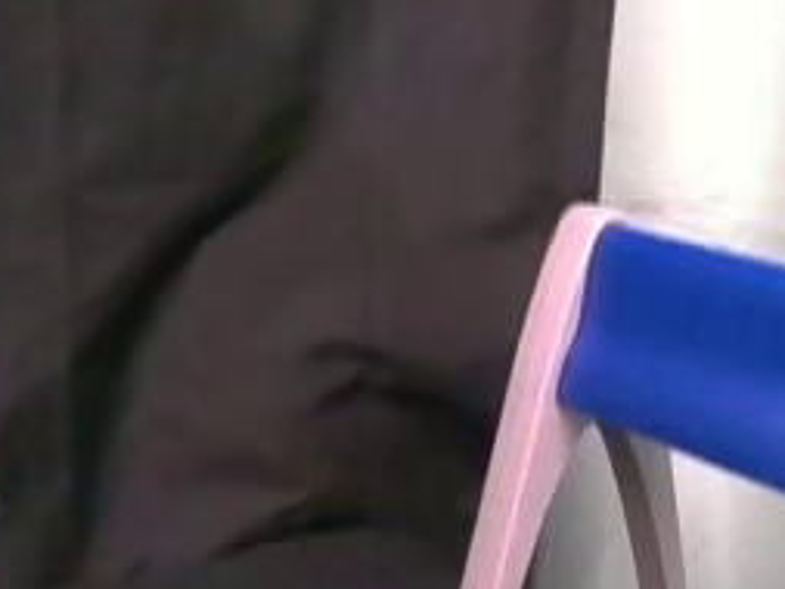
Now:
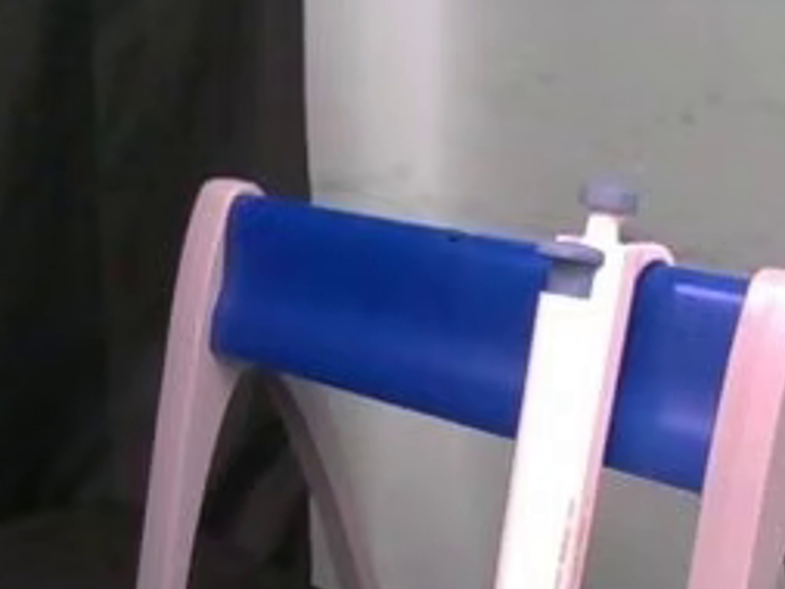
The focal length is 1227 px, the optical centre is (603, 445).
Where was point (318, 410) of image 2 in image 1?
[658, 471]
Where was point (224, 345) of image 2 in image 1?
[574, 397]
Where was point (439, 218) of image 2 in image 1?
[753, 251]
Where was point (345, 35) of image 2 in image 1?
[670, 51]
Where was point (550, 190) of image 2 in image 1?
out of view
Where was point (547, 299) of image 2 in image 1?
out of view
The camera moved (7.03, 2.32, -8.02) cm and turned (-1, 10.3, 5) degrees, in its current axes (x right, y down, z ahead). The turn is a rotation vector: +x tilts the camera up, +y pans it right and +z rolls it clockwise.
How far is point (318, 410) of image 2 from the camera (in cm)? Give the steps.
Same point in image 1: (658, 471)
Lens distortion: small
Corrected for the turn = (658, 471) rotated by (1, -10.3, -5) degrees = (438, 454)
Shift in x = 438 - 318 = 120 px
Pixels from centre = 438 - 603 = -165 px
Depth = (focal length * move right - pixels from centre * move ahead) / shift = (1227 * 7.03 - (-165) * (-8.02)) / 120 = (8625.81 - 1323.3) / 120 = 7302.51 / 120 = 60.9 cm
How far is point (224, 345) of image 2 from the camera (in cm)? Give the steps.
Same point in image 1: (574, 397)
Lens distortion: small
Corrected for the turn = (574, 397) rotated by (1, -10.3, -5) degrees = (345, 387)
Shift in x = 345 - 224 = 121 px
Pixels from centre = 345 - 603 = -258 px
Depth = (focal length * move right - pixels from centre * move ahead) / shift = (1227 * 7.03 - (-258) * (-8.02)) / 121 = (8625.81 - 2069.16) / 121 = 6556.65 / 121 = 54.2 cm
